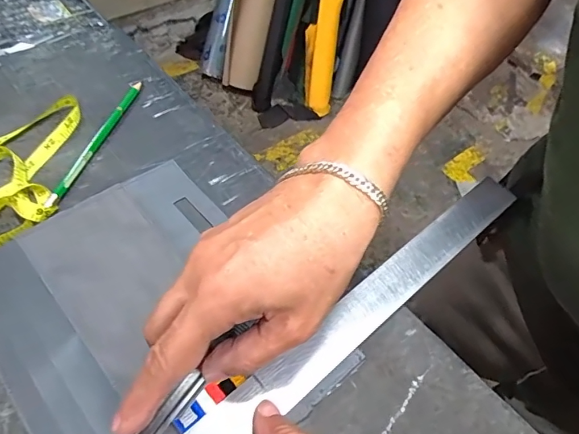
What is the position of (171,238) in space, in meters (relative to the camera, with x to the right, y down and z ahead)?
(-0.089, 0.017, 0.336)

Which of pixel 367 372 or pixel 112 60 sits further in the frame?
pixel 112 60

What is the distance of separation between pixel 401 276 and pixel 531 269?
0.20 m

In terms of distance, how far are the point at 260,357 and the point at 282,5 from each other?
5.509 ft

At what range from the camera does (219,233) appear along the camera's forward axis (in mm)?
232

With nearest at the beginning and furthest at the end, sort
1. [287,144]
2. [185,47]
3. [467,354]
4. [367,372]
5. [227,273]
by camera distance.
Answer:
[227,273], [367,372], [467,354], [287,144], [185,47]

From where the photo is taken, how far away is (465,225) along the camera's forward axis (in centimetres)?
35.0

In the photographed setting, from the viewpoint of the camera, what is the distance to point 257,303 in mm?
210

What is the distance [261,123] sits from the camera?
5.796ft

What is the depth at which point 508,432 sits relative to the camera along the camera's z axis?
0.27m

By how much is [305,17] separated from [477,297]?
1.50 meters

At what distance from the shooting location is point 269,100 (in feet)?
6.00

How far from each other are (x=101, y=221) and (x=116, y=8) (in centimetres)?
187.8

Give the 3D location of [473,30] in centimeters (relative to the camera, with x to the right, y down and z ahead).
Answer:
(10.6, -10.7, 25.6)

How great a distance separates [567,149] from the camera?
0.28 meters

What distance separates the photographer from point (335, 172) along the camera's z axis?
0.23 meters

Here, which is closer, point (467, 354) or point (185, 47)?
point (467, 354)

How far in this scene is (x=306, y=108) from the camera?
179.3cm

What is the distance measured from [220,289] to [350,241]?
0.224 feet

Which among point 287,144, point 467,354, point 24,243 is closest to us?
point 24,243

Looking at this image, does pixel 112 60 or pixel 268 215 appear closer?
pixel 268 215

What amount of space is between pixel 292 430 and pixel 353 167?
0.14 meters

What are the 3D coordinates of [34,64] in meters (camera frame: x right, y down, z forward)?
(-0.253, -0.152, 0.443)
